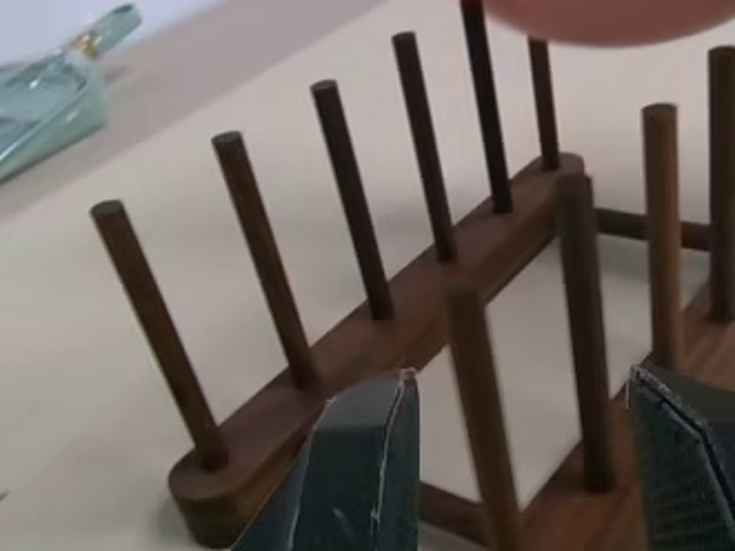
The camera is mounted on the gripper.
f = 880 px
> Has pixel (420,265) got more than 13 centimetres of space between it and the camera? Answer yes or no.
yes
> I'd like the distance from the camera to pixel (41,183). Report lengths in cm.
52.4
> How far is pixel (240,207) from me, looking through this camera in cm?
24.5
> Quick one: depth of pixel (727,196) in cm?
22.9
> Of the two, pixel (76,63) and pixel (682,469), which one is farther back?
pixel (76,63)
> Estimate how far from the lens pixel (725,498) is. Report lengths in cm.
6.8
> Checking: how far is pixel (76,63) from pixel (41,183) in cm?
12.6
